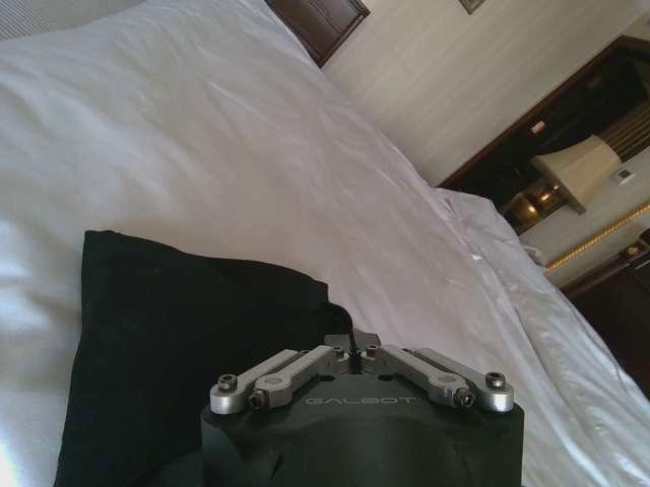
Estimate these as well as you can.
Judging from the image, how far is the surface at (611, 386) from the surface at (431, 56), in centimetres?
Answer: 281.5cm
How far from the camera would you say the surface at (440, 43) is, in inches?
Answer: 118.5in
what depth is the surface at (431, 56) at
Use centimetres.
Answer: 305.9cm
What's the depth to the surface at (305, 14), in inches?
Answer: 97.3in
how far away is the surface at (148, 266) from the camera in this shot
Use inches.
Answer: 9.5in
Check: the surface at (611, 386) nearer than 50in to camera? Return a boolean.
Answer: True
